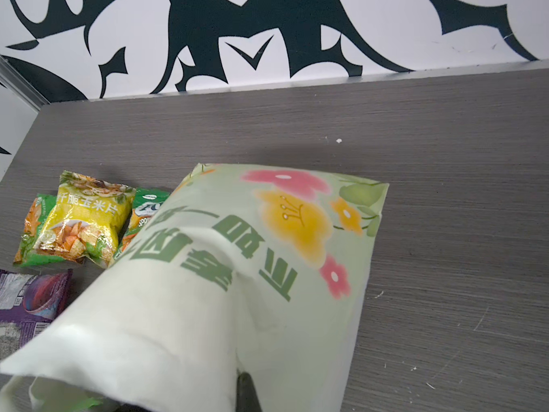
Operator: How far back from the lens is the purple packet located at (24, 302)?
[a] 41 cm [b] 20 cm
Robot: [a] 41 cm
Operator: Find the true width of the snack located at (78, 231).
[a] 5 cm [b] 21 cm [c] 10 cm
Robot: [c] 10 cm
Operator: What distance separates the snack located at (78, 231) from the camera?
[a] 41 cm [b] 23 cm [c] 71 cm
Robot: [a] 41 cm
